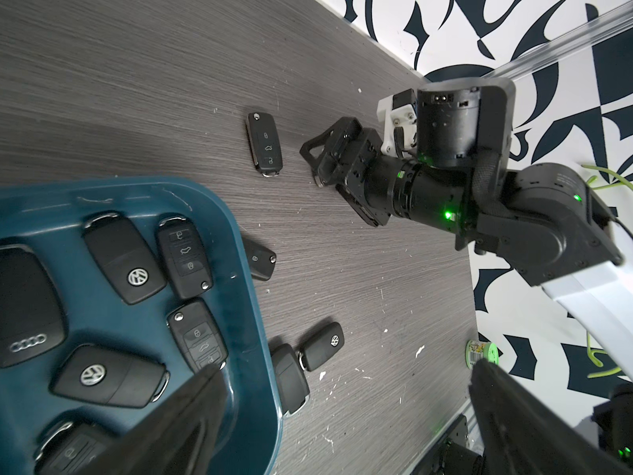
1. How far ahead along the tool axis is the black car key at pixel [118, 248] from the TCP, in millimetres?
The black car key at pixel [118, 248]: 114 mm.
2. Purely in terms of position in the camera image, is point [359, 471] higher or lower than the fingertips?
In the camera image, point [359, 471] appears lower than the fingertips.
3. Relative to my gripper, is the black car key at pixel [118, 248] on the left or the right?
Left.
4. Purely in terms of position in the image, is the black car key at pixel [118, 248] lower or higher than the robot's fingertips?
In the image, the black car key at pixel [118, 248] appears higher than the robot's fingertips.
